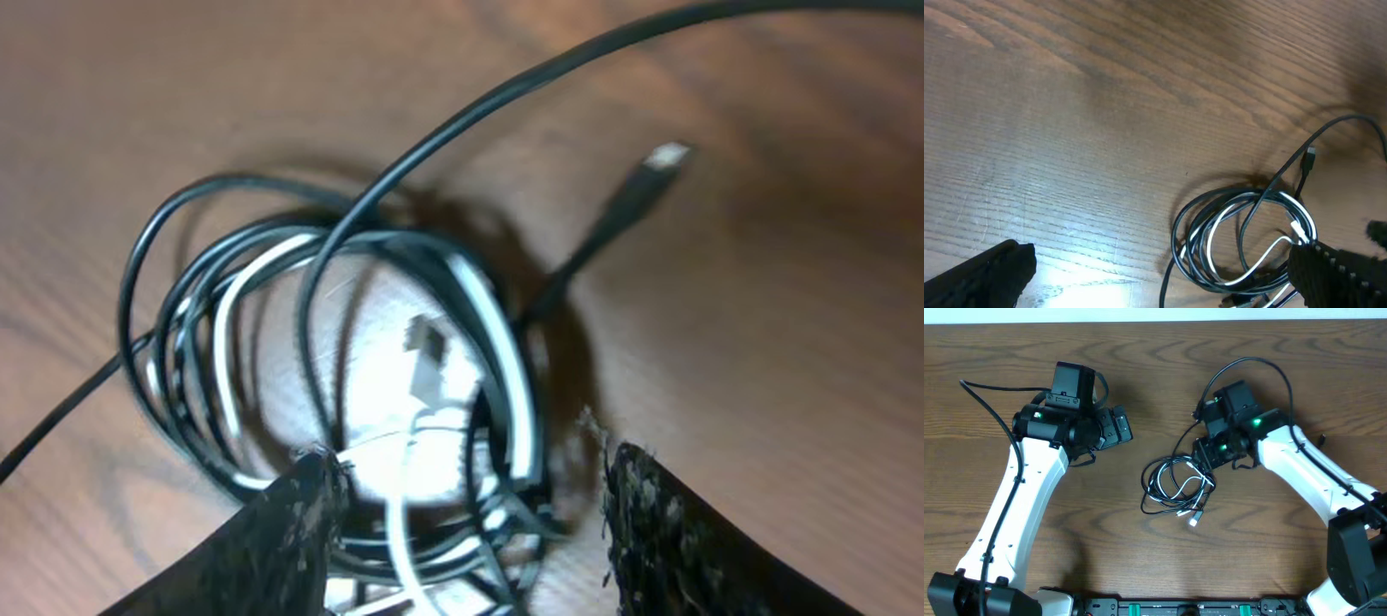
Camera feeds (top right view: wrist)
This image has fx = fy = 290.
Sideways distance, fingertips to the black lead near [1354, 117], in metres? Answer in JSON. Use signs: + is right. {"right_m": 0.218}
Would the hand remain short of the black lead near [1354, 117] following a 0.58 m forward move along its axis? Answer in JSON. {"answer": false}
